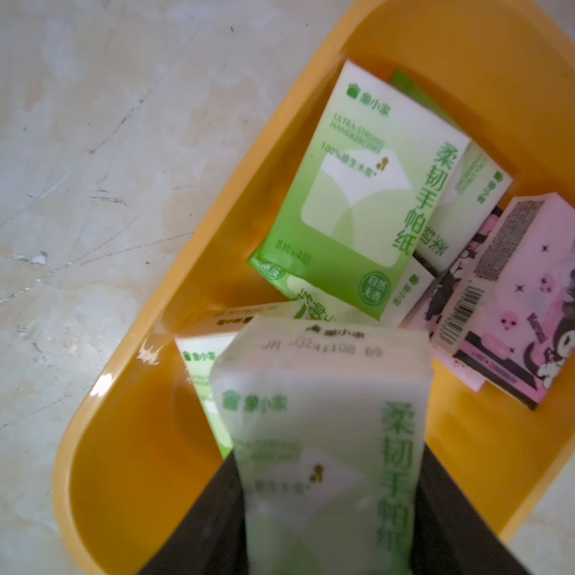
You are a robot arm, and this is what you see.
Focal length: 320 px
Q1. If both were the same real size, which would look smaller in the photo: the pink pocket tissue pack near <528, 298> or the green-and-white pocket tissue pack near <320, 390>?
A1. the pink pocket tissue pack

Q2. To find the pink pocket tissue pack near <528, 298> in the image after spotting the green pack near <385, 152>, should I look left or right?
A2. right

Q3. In this photo, which way should my eyes move to go from the pink pocket tissue pack near <528, 298> to the green-and-white pocket tissue pack near <320, 390>, left or right?
A3. left

Q4. If an editor dragged the two together until they overlapped, respecting occlusion by depth, which of the pink pocket tissue pack near <528, 298> or the green-and-white pocket tissue pack near <320, 390> would get covered?
A4. the pink pocket tissue pack

